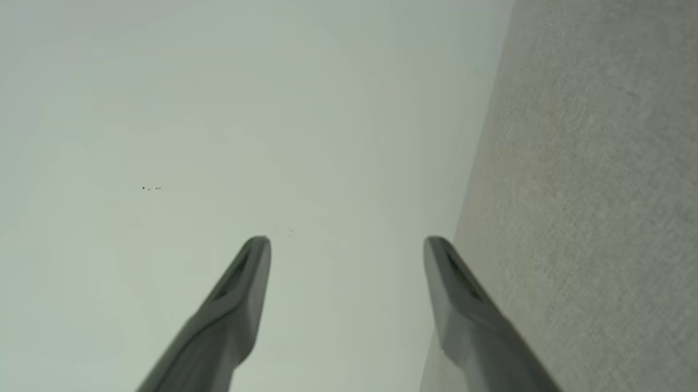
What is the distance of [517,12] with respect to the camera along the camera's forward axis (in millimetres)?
341

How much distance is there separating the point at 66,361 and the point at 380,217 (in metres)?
0.94

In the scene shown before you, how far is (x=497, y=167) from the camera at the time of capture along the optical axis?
35.6 cm

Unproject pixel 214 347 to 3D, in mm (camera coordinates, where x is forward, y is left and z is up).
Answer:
(75, 28, -31)

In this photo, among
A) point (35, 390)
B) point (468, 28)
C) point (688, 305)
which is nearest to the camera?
point (688, 305)

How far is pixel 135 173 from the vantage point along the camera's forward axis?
2.225 feet

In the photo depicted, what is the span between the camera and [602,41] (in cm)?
21.7

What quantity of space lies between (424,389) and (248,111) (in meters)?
0.53

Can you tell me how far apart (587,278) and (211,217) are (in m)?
0.64

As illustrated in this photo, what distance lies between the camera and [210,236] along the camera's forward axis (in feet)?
2.44

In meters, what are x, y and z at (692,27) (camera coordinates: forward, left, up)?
(0.160, -0.143, 0.070)

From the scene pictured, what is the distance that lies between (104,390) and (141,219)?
65.4cm

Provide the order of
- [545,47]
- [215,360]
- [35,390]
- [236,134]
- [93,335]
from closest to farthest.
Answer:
[215,360] → [545,47] → [236,134] → [93,335] → [35,390]

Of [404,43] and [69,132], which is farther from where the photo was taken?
[69,132]

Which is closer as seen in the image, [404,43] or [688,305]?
[688,305]

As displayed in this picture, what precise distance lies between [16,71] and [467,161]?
73.8 cm

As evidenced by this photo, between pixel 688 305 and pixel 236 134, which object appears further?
pixel 236 134

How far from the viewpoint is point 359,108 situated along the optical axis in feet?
2.00

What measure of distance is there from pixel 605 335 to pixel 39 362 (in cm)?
129.3

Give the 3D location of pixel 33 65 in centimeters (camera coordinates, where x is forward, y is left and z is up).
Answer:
(58.7, 49.1, 20.4)

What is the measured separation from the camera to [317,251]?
2.483 feet

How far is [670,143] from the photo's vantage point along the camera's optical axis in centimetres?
16.8

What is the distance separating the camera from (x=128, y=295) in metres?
0.83
